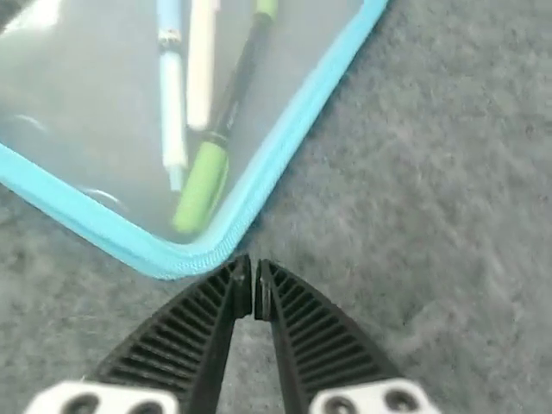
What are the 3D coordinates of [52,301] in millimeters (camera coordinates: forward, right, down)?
(157, -93, 38)

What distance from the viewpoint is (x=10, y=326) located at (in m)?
0.151

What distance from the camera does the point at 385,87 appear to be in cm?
21.7

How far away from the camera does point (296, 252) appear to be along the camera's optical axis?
18.5 centimetres

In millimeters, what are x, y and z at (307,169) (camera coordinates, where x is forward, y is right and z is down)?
(195, 12, -19)

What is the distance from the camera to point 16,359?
0.491 ft

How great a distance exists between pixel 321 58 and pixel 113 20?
0.105 metres

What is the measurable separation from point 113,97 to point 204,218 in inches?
2.78

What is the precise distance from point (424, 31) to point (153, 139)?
17.0 cm

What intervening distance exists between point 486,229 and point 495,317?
0.150ft

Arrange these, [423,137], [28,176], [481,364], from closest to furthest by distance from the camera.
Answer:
[28,176]
[481,364]
[423,137]

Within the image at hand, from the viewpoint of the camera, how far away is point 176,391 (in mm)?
78

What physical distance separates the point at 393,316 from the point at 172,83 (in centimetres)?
15.5

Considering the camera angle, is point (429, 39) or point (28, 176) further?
point (429, 39)

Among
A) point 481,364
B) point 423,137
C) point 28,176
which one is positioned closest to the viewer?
point 28,176

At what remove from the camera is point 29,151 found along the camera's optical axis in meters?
0.167

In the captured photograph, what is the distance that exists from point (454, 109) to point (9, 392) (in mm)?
251

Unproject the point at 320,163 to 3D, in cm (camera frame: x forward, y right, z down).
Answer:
(19.8, 1.8, -2.2)

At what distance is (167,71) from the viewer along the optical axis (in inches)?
7.43

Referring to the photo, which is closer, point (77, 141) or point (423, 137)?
point (77, 141)

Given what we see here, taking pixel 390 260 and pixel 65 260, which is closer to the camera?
pixel 65 260

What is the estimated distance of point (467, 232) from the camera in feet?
0.682

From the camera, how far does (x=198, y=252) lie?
155 millimetres
